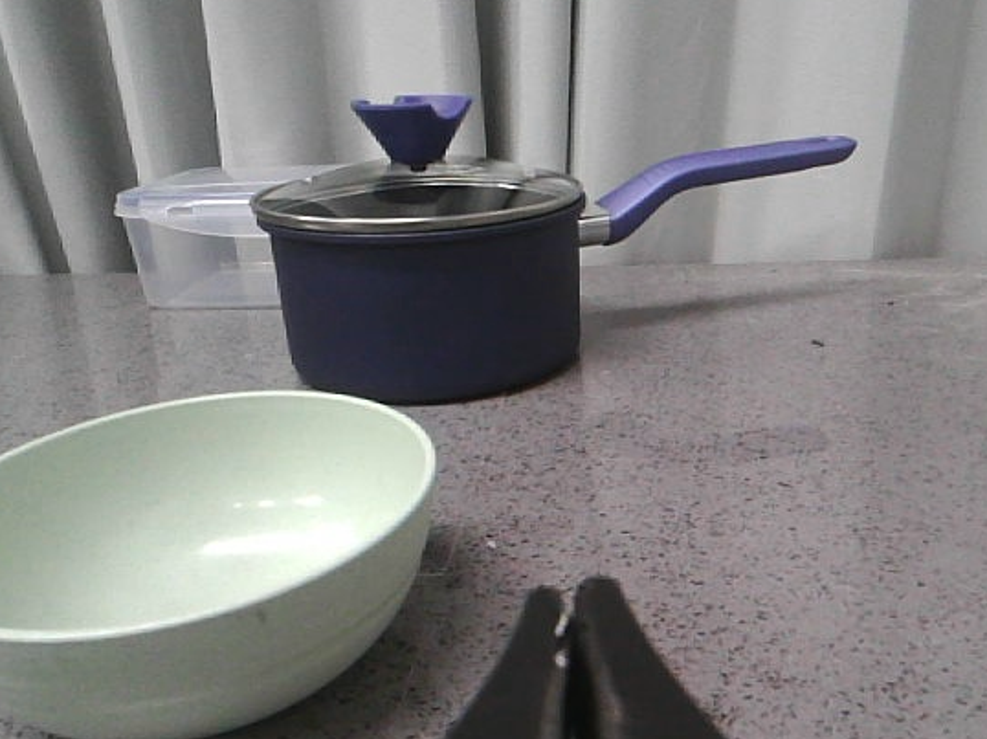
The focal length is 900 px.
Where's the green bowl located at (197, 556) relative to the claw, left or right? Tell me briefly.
I'm going with left.
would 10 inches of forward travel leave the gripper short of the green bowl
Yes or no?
no
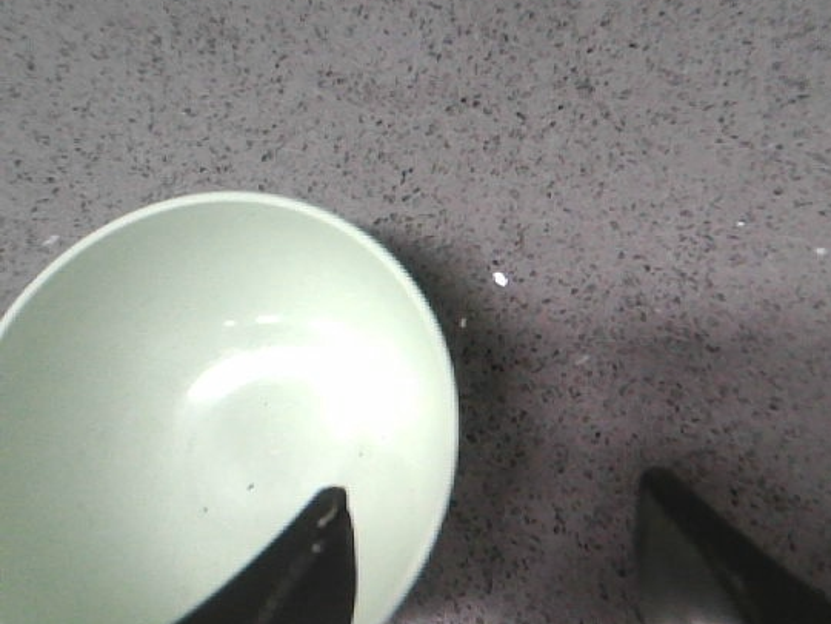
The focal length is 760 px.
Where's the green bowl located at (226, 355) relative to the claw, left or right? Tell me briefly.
I'm going with left.
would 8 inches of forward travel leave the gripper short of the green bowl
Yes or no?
no
